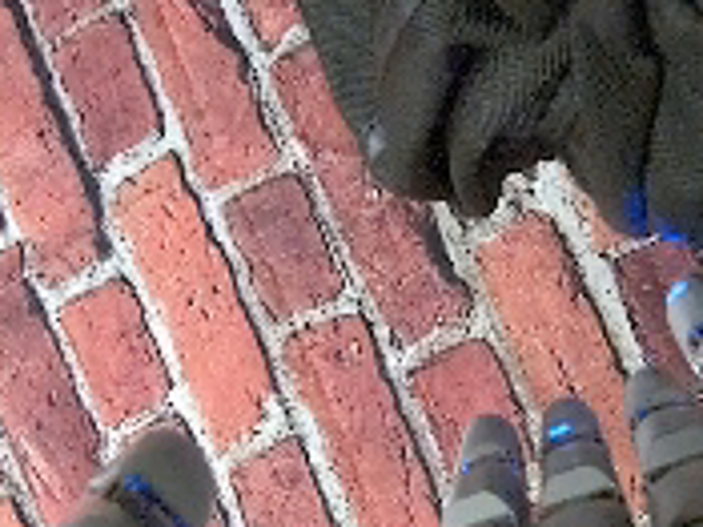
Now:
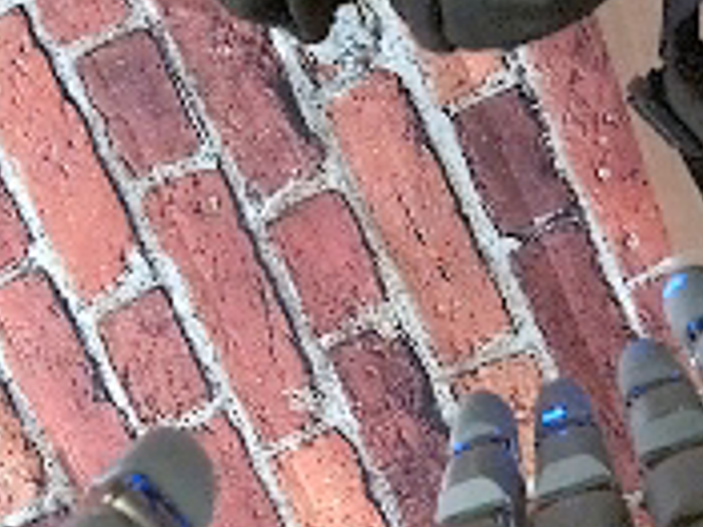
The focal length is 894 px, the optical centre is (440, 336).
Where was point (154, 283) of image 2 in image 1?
[290, 432]
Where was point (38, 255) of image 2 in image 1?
[175, 400]
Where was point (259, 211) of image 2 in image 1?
[401, 359]
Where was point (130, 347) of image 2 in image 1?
[262, 500]
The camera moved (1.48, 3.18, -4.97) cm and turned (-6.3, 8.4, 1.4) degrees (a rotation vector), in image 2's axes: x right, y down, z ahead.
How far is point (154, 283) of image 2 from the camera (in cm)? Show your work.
In image 1: (290, 432)
Lens distortion: small, but non-square pixels can throw off triangulation
Depth ≈ 62.3 cm
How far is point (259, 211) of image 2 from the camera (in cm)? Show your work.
In image 1: (401, 359)
Lens distortion: small, but non-square pixels can throw off triangulation
Depth ≈ 61.8 cm
